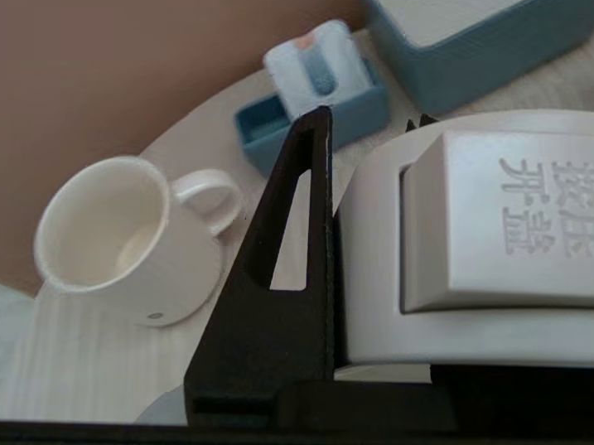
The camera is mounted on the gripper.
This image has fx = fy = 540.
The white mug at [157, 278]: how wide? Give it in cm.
approximately 12.5 cm
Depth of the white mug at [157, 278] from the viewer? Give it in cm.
approximately 33.9 cm
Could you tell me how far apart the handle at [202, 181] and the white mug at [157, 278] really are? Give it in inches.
approximately 2.7 in
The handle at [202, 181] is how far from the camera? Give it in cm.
approximately 36.2 cm
